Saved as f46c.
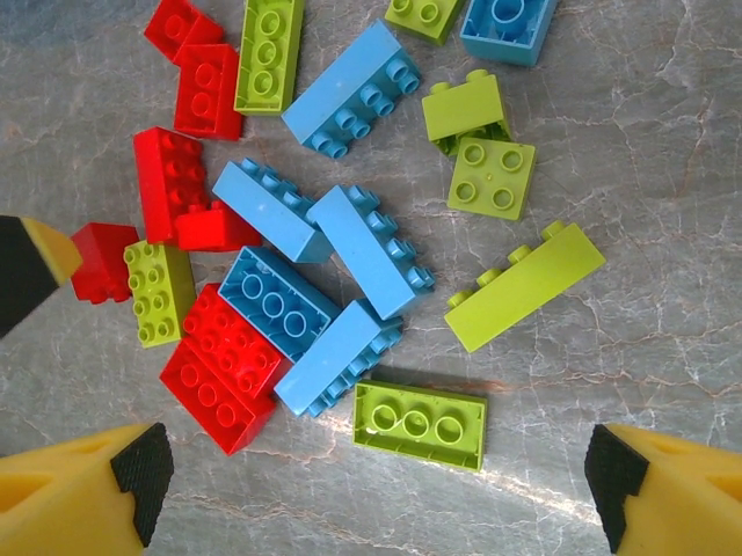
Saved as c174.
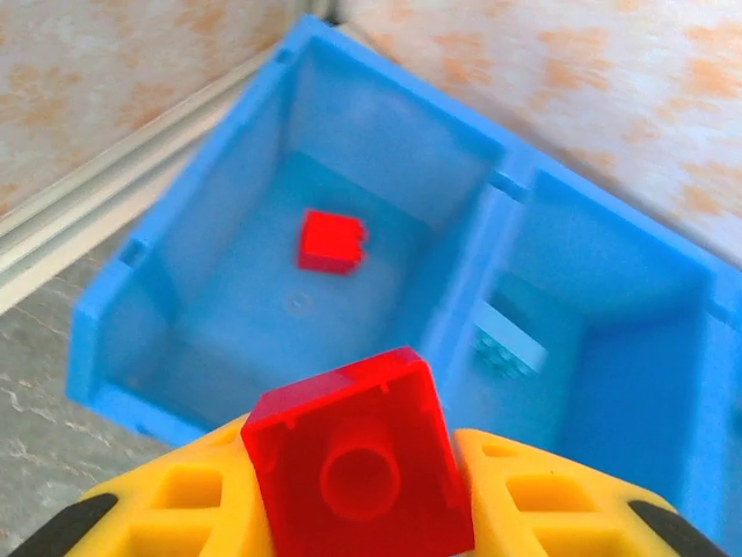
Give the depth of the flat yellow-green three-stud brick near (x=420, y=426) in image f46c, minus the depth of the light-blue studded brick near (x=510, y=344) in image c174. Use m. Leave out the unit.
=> -0.098
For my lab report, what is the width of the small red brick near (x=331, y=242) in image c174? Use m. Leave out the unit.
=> 0.044
